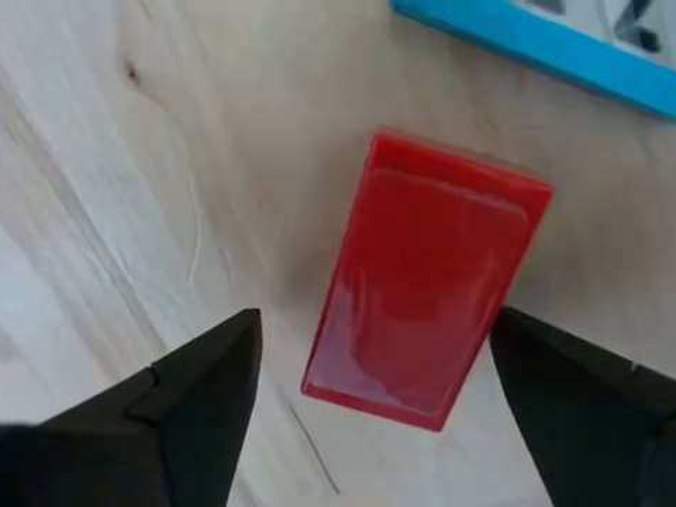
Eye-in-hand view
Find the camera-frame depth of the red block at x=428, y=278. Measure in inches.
3.5 in
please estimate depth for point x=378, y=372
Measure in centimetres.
9.9 cm
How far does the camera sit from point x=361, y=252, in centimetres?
9.0 cm
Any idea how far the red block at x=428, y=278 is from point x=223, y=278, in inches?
2.2 in
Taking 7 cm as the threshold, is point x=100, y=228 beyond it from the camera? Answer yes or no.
yes
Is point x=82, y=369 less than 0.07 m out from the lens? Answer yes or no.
no
